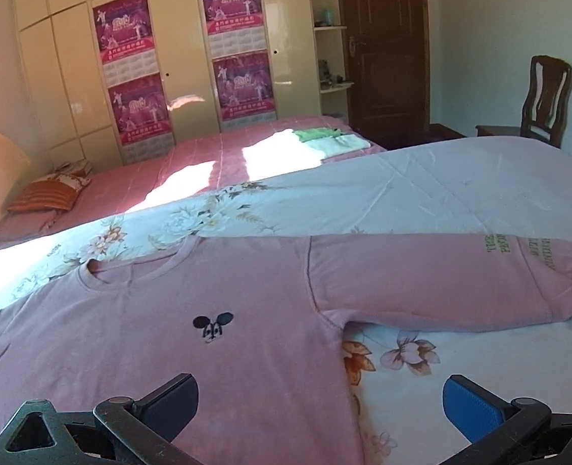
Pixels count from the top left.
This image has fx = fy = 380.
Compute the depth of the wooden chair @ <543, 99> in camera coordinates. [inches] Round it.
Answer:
76 inches
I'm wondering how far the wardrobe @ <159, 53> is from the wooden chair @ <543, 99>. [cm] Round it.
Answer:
254 centimetres
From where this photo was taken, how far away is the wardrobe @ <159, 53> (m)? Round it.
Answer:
2.29 metres
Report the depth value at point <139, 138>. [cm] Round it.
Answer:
252 centimetres
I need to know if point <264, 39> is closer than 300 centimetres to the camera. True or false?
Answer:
true
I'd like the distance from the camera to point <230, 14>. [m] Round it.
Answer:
2.26 metres
